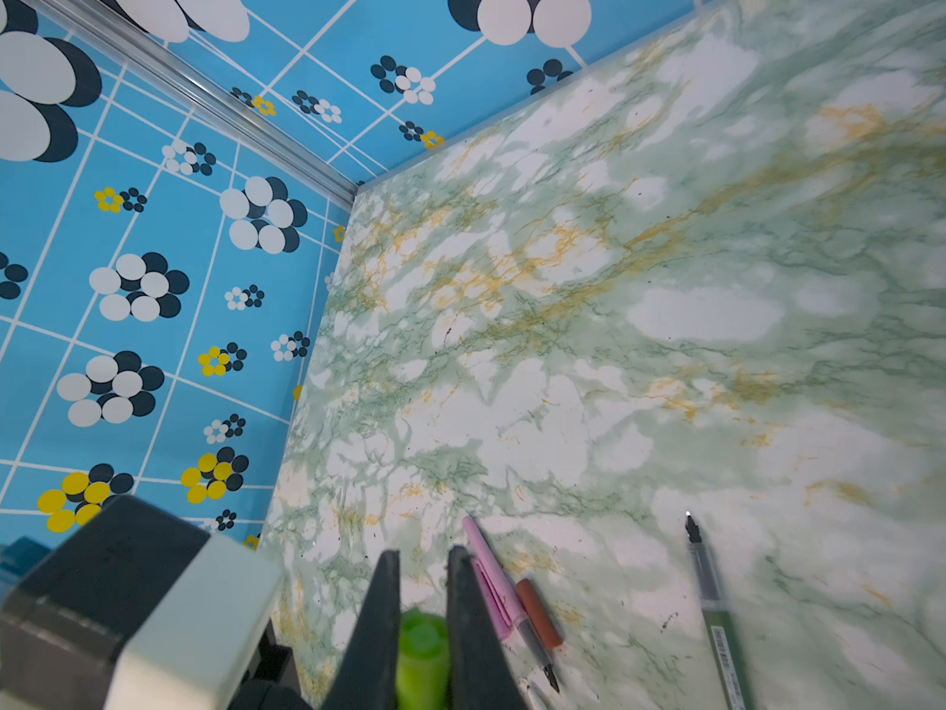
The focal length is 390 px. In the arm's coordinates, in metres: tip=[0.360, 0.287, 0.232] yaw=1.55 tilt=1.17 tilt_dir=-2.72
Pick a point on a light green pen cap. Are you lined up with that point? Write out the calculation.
Light green pen cap: pixel (424, 642)
Spot straight below the gripper: (684, 575)
Offset right in the picture ≈ 0.014 m (measured parallel to the ground, though from here the point appears left of the landing spot)
Offset up in the picture ≈ -0.012 m
Picture right, in the arm's axes = (cos(yaw), sin(yaw)) = (cos(1.55), sin(1.55)) = (0.021, 1.000)
Picture up, in the arm's axes = (-sin(yaw), cos(yaw)) = (-1.000, 0.021)
Move = offset right * picture right + offset up * picture up = 0.014 * (0.021, 1.000) + (-0.012) * (-1.000, 0.021) = (0.012, 0.014) m
Goal = tip + move = (0.360, 0.287) + (0.012, 0.014) = (0.372, 0.301) m
Distance to move = sqrt(0.012^2 + 0.014^2) = 0.018 m
Lined up (within 0.02 m)? 0.018 < 0.02, so yes
